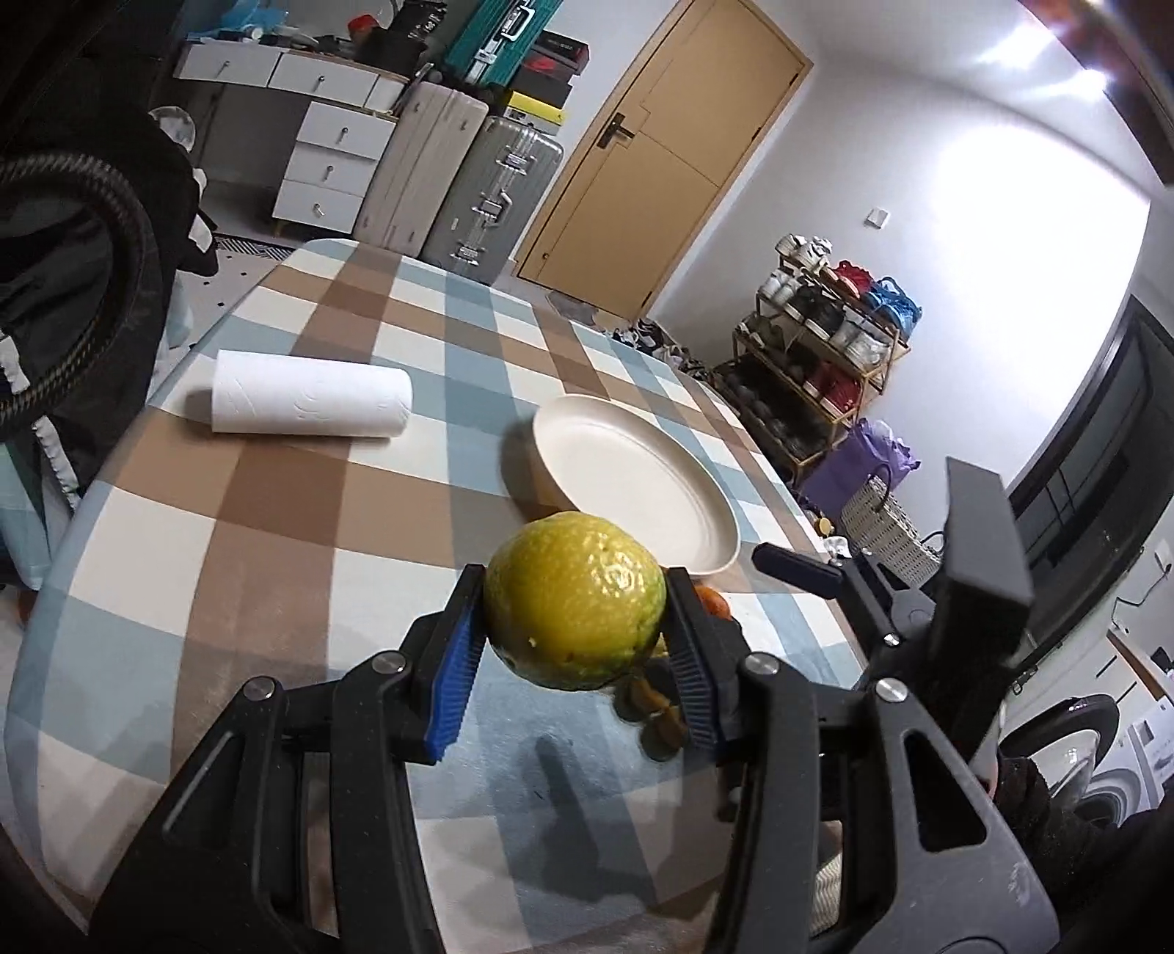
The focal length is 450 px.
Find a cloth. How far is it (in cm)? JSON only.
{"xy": [210, 564], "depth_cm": 15.2}
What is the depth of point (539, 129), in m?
1.470
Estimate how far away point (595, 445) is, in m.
0.396
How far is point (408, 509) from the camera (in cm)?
24.6
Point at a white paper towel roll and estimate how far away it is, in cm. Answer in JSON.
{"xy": [258, 392], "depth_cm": 19.8}
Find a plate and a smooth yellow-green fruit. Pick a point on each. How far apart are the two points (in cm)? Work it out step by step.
Plate: pixel (621, 472), depth ≈ 39.0 cm
Smooth yellow-green fruit: pixel (577, 594), depth ≈ 9.8 cm
Difference across the image ≈ 4.5 cm
Depth difference = 39.0 − 9.8 = 29.2 cm
Total distance = √(difference across the image² + depth difference²) = √(4.5² + 29.2²) = 29.5 cm
